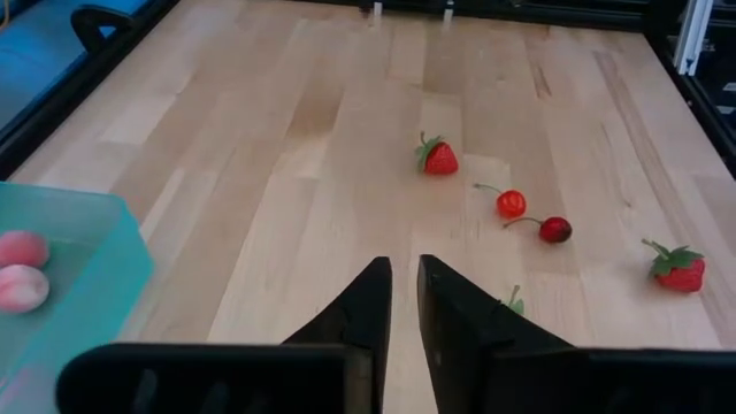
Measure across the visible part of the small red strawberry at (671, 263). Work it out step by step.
Real size ≈ 3.1 cm
Endpoints: (668, 288), (674, 250)
Size in pixels = √((674 - 668)² + (288 - 250)²) = 38 px
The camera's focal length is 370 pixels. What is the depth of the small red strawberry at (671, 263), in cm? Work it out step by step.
Depth = focal length · real size / size in pixels = 370 · 3.1 / 38 = 30.2 cm
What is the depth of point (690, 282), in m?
0.289
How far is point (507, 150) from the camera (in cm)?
39.9
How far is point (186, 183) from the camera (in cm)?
35.5
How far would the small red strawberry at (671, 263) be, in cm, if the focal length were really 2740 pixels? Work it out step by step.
Depth = focal length · real size / size in pixels = 2740 · 3.1 / 38 = 223.5 cm
